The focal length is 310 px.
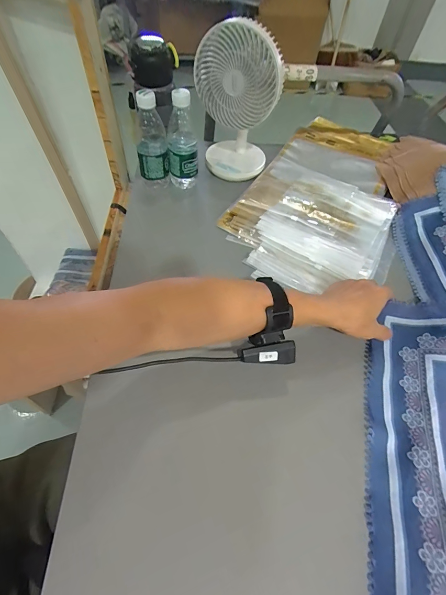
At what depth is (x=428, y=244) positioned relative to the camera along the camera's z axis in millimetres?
568

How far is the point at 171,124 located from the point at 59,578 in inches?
26.36

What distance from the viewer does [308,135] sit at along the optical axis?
0.747 m

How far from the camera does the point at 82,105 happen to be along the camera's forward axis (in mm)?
611

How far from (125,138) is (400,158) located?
1.929ft

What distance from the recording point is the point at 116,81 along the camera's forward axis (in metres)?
2.355

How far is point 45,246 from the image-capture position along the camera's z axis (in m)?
0.943

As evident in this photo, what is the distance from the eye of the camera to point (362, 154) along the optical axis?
0.736 meters

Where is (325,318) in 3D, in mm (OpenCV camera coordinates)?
(129, 27, 387)

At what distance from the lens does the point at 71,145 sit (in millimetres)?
819

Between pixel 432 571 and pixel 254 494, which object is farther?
pixel 254 494

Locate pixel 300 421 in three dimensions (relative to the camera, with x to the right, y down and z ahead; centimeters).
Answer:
(10.1, 16.2, 40.2)

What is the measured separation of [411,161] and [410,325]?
0.397 meters

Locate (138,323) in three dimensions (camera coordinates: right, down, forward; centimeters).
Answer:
(-7.7, 2.4, 28.3)

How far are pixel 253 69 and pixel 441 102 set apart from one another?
22.36 inches

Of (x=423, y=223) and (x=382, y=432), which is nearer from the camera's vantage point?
(x=382, y=432)

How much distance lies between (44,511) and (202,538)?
204 millimetres

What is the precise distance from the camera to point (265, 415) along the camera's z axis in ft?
1.335

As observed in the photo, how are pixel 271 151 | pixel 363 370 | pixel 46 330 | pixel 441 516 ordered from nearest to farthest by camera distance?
pixel 46 330 < pixel 441 516 < pixel 363 370 < pixel 271 151

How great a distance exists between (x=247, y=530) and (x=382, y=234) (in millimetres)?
529

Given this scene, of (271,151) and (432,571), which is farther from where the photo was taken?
(271,151)

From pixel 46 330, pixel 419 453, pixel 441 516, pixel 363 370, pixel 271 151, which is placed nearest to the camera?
pixel 46 330

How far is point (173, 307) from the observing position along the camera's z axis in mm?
312
